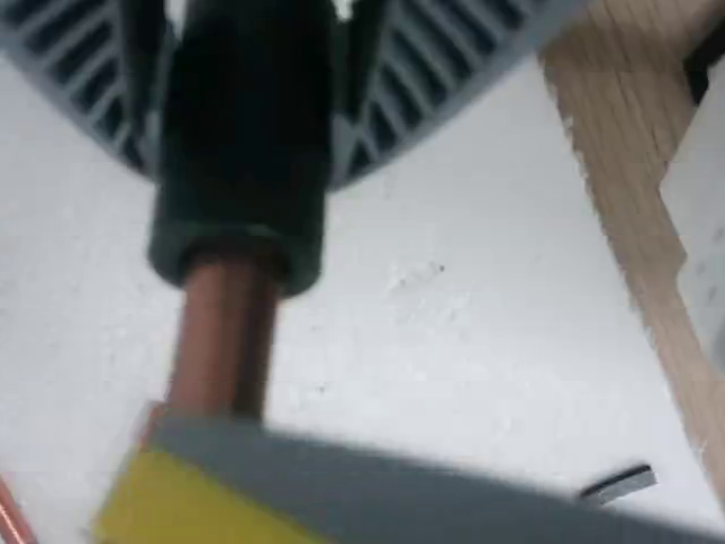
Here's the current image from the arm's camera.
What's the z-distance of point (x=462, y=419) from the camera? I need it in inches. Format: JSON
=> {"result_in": 10.3}
